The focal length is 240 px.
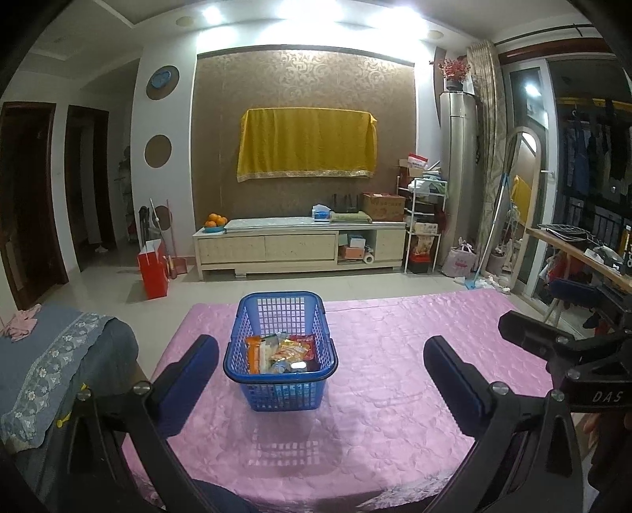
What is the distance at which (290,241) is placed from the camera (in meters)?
1.79

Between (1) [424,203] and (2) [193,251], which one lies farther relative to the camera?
(2) [193,251]

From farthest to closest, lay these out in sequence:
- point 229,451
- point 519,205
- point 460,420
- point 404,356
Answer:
point 519,205 → point 404,356 → point 229,451 → point 460,420

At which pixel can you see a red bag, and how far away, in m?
[152,268], 1.401 m

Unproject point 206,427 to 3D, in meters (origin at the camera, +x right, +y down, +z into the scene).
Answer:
(-0.199, 0.287, 0.322)

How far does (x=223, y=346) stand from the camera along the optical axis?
0.54 m

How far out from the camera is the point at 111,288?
1545 millimetres

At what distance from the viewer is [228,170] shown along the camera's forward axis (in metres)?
1.85

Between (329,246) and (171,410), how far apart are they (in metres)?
1.80

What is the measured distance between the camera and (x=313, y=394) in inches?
14.10

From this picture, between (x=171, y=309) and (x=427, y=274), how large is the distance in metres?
2.02

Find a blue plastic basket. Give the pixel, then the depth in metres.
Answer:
(252, 315), 0.531 metres

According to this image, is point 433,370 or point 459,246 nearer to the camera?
point 433,370

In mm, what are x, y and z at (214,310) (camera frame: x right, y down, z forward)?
(-321, 138, 678)

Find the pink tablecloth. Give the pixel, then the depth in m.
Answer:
(379, 355), 0.525 m

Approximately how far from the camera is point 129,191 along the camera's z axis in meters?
2.41

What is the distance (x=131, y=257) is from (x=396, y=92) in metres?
3.30

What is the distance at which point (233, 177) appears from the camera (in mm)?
1879

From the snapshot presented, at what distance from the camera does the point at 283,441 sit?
12.51 inches

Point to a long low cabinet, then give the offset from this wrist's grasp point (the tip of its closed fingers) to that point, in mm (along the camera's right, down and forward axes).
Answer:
(300, 246), offset (-149, -173, 1682)

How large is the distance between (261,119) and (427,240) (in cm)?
169.4

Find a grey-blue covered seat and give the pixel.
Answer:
(47,355)
